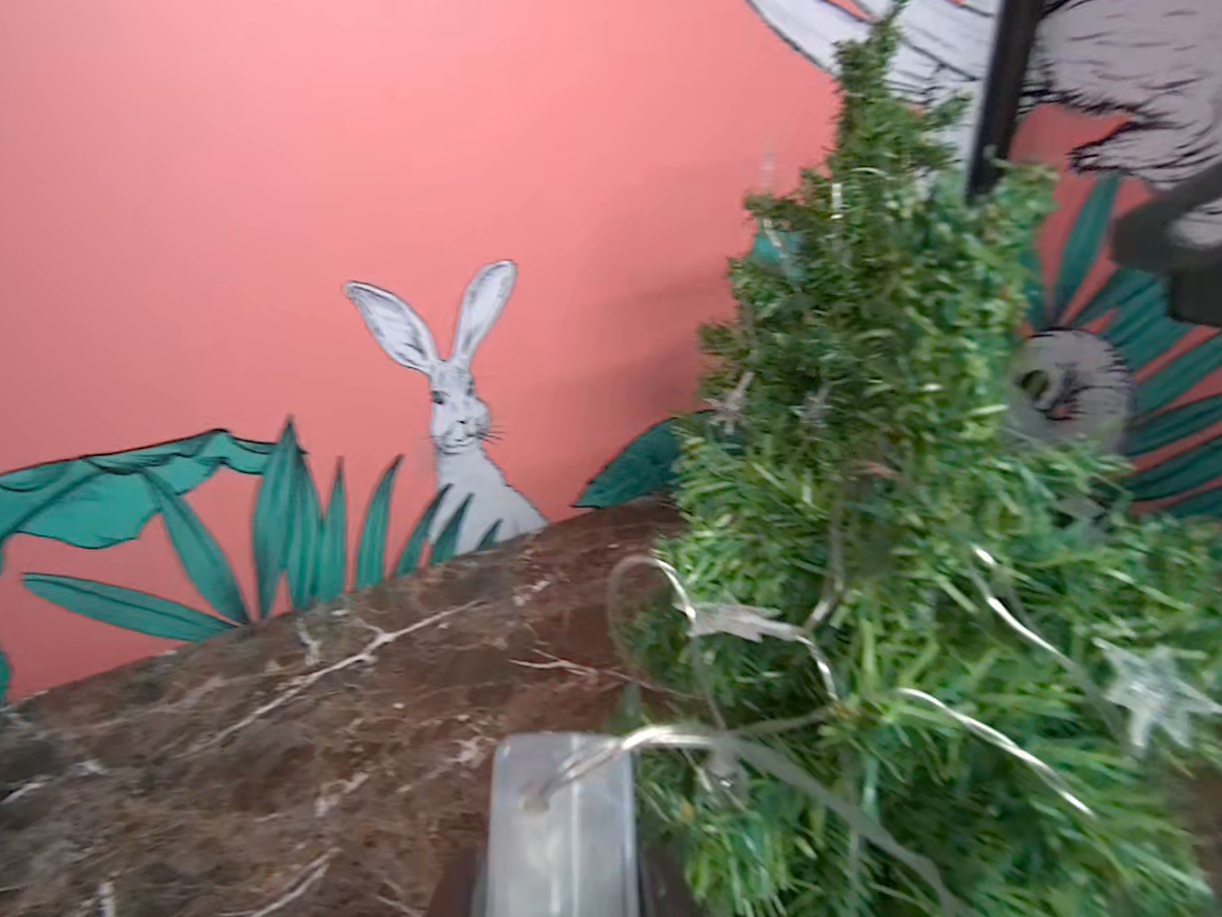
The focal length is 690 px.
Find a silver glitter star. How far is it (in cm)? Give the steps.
Pixel: (1164, 706)
Edges: (1100, 642), (1189, 742)
Size in pixels = √((1189 - 1100)² + (742 - 642)²) = 134 px
True size ≈ 3.4 cm
Depth = focal length · true size / size in pixels = 690 · 3.4 / 134 = 17.5 cm
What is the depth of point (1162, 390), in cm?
72.0
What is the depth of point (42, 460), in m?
0.60
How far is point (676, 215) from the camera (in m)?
0.73
